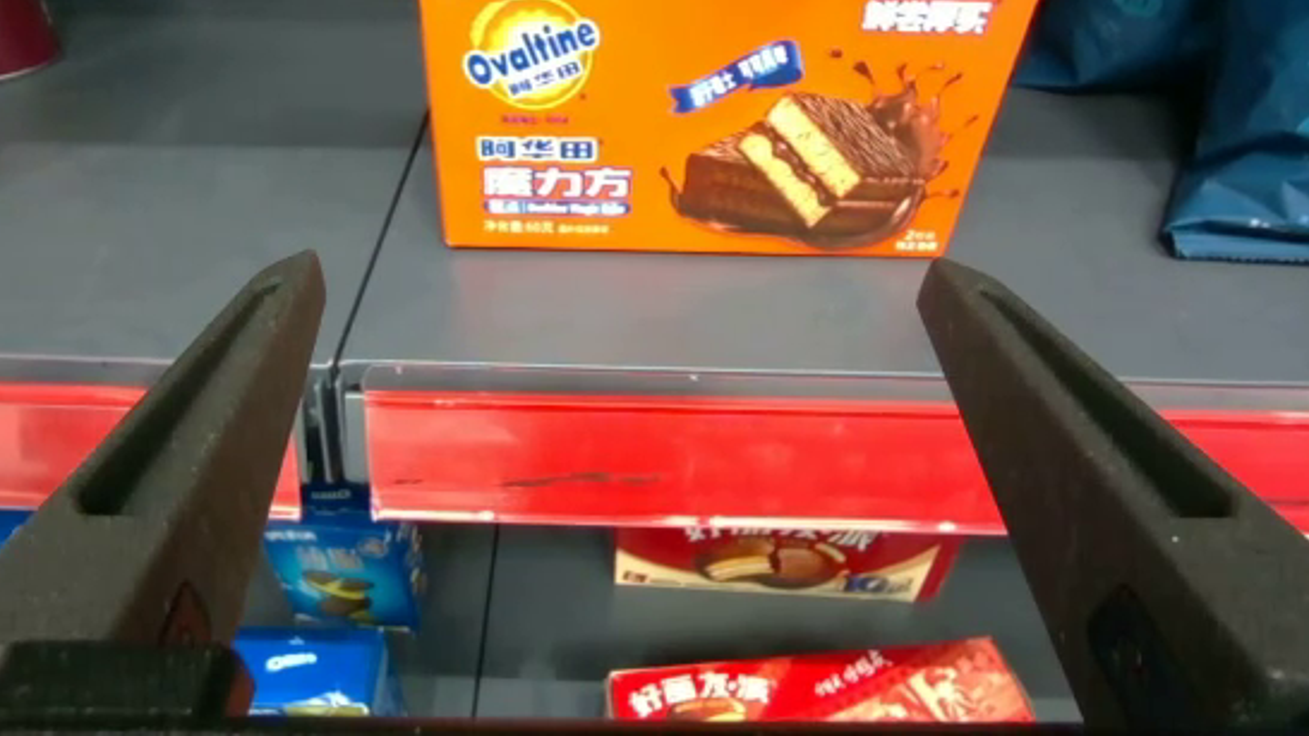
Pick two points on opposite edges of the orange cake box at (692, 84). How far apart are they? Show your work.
Actual span ≈ 17.5 cm
Endpoints: (428, 79), (1003, 90)
Apparent span = √((1003 - 428)² + (90 - 79)²) = 575 px
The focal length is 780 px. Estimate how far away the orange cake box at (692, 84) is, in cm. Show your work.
Distance = focal length · actual span / apparent span = 780 · 17.5 / 575 = 23.7 cm
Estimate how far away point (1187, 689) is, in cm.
6.7
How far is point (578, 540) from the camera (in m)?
0.654
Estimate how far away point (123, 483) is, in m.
0.078
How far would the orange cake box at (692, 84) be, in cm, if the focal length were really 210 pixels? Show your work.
Distance = focal length · actual span / apparent span = 210 · 17.5 / 575 = 6.4 cm
